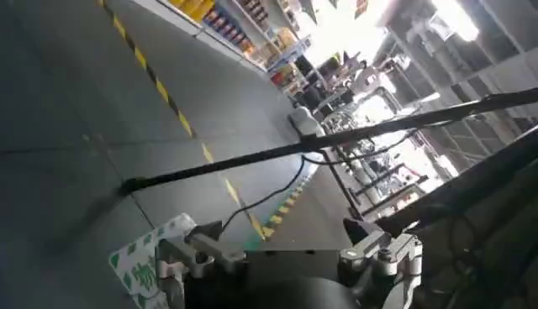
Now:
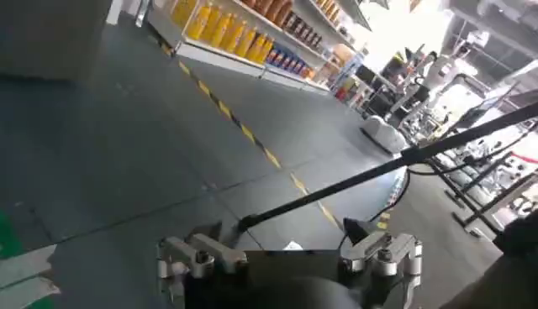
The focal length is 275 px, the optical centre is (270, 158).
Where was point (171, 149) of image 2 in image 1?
[51, 85]
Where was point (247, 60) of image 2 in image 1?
[182, 12]
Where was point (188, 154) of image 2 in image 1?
[75, 96]
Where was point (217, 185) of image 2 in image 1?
[106, 138]
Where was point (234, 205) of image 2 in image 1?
[121, 164]
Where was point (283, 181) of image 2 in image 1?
[191, 150]
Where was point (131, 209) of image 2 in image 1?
out of view
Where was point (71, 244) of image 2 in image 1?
out of view
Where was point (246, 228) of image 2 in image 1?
[130, 192]
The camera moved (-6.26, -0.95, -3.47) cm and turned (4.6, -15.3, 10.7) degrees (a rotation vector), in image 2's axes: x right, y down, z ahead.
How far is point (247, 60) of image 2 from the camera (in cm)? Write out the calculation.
Same point in image 1: (182, 12)
Lens distortion: small
Without the rotation = (182, 12) rotated by (-4.6, 15.3, -10.7) degrees = (239, 57)
Parallax in x = 239 − 247 = -8 px, too small to triangulate
Depth by eye ≈ 201.5 cm
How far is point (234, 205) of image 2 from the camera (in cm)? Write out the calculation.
Same point in image 1: (121, 164)
Lens distortion: small
Without the rotation = (121, 164) rotated by (-4.6, 15.3, -10.7) degrees = (210, 203)
Parallax in x = 210 − 234 = -24 px
Pixels from centre = 210 − 270 = -60 px
Depth = (focal length × move right − pixels from centre × move ahead) / parallax = (275 × (-6.26) − (-60) × (-3.47)) / (-24) = (-1721.5 − 208.2) / (-24) = -1929.7 / (-24) = 80.4 cm
